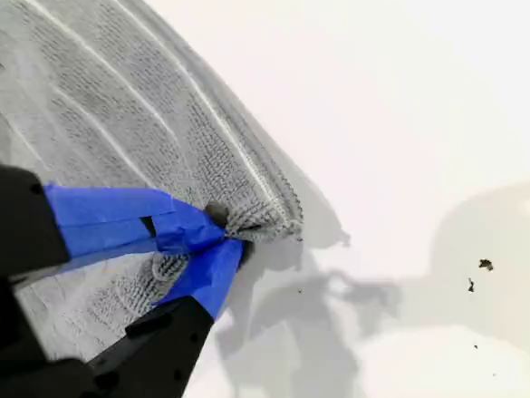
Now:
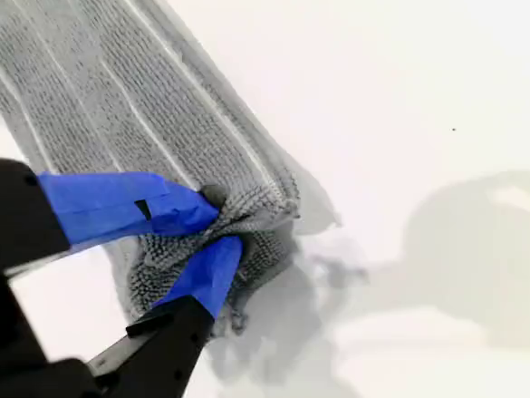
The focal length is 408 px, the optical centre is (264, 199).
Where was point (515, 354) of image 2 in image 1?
out of view
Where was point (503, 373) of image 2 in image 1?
out of view
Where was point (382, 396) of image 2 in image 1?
out of view
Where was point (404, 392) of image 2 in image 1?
out of view
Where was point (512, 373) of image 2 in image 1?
out of view
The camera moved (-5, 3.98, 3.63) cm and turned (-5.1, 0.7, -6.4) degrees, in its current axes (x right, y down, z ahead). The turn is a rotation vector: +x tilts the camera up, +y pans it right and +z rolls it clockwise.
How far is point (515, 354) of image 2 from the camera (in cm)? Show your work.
In image 1: out of view, so can't triangulate
Depth by eye ≈ 13.9 cm
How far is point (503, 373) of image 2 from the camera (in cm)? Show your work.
In image 1: out of view, so can't triangulate
Depth by eye ≈ 14.2 cm
